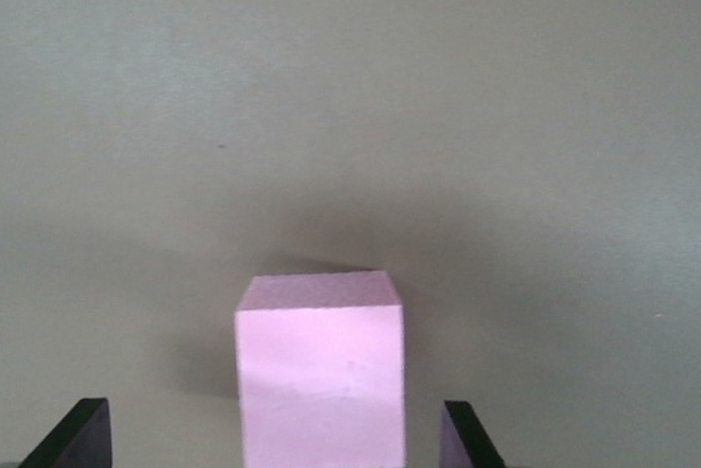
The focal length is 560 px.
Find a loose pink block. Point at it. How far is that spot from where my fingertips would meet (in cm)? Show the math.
Where the fingertips would meet: pixel (275, 432), depth ≈ 16.4 cm
Loose pink block: pixel (320, 373), depth ≈ 20.5 cm
Ahead = object depth − fingertip depth = 20.5 − 16.4 = 4.1 cm
Right of the fingertips ≈ 1.4 cm
Down from the fingertips ≈ -0.7 cm
Total distance = √(ahead² + right² + down²) = √(4.1² + 1.4² + (-0.7)²) = 4.4 cm
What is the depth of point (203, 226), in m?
0.259
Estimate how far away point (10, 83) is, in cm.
25.4
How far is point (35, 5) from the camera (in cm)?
25.0
